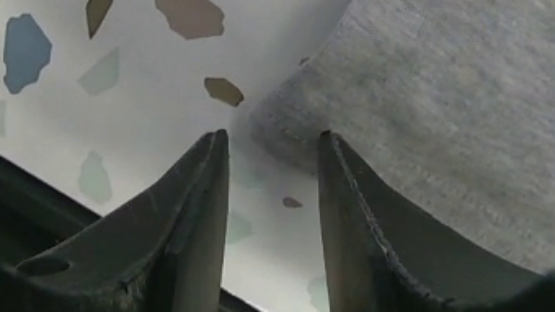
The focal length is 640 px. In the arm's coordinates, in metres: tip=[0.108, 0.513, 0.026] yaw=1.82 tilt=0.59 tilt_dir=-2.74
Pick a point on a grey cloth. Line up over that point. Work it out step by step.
Grey cloth: at (552, 61)
Going straight down, the gripper lands at: (277, 128)
Offset right in the image ≈ 0.064 m
Offset up in the image ≈ 0.020 m
Image right, in the arm's axes = (cos(yaw), sin(yaw)) = (cos(1.82), sin(1.82)) = (-0.247, 0.969)
Image up, in the arm's axes = (-sin(yaw), cos(yaw)) = (-0.969, -0.247)
Move = offset right × image right + offset up × image up = 0.064 × (-0.247, 0.969) + 0.020 × (-0.969, -0.247) = (-0.035, 0.057) m
Target = tip + move = (0.108, 0.513) + (-0.035, 0.057) = (0.073, 0.570) m
Distance to move = √((-0.035)² + 0.057²) = 0.067 m
Lined up to begin with (within 0.02 m)? 0.067 ≥ 0.02, so no
